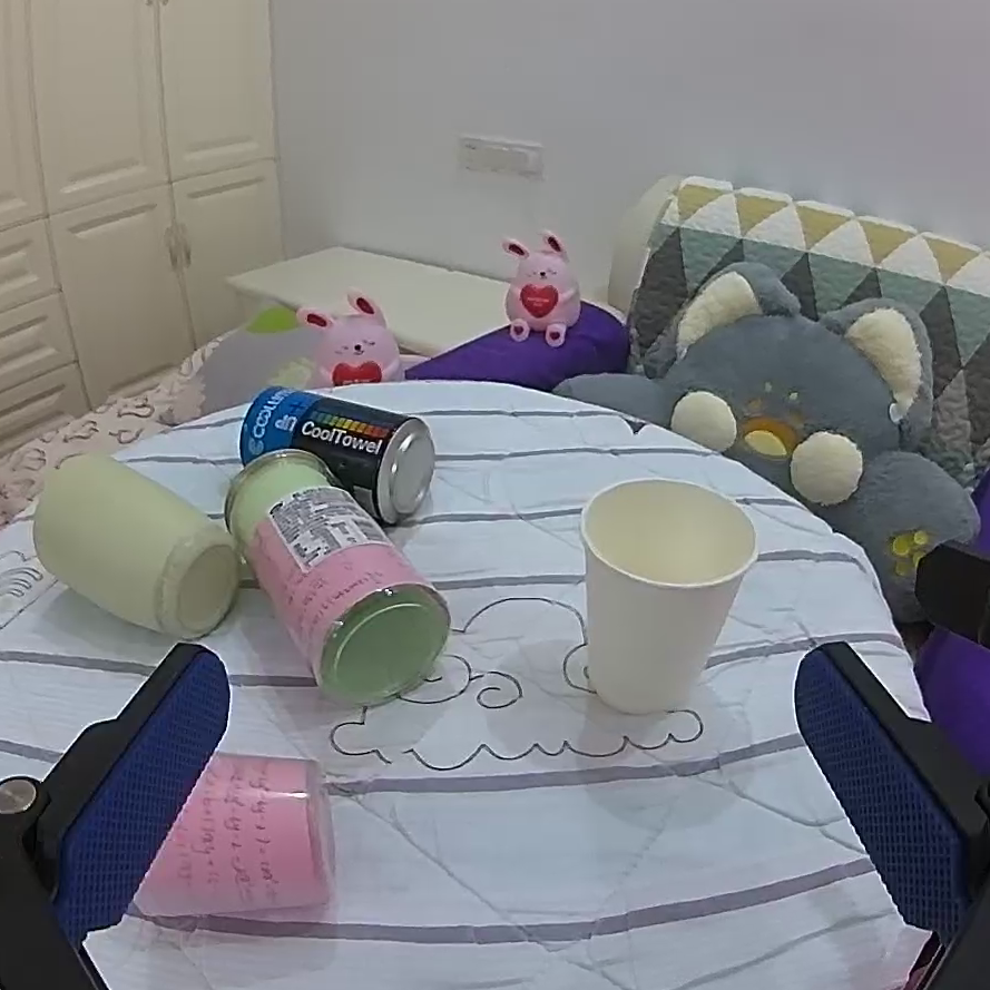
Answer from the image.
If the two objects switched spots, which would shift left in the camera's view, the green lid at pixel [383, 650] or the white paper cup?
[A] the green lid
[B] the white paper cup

B

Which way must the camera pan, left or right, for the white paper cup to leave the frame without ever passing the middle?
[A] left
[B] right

A

